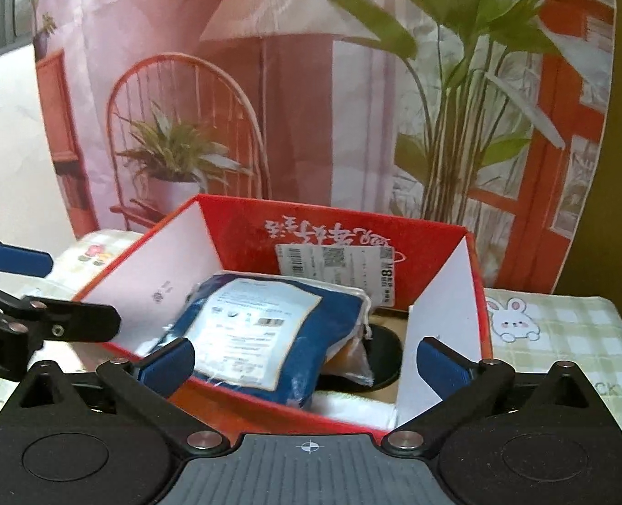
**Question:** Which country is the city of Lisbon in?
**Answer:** Portugal

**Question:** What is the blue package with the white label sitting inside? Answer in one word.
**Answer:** Box

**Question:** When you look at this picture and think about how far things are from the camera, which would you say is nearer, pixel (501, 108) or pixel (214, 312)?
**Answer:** pixel (214, 312)

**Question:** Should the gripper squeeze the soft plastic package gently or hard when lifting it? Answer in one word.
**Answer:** Gently

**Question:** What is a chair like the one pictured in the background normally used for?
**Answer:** Sitting on

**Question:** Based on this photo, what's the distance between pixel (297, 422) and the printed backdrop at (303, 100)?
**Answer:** 43.3 centimetres

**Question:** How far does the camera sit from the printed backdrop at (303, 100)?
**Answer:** 46.3 centimetres

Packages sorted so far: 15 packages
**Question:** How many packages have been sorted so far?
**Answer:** 15 packages have been sorted so far.

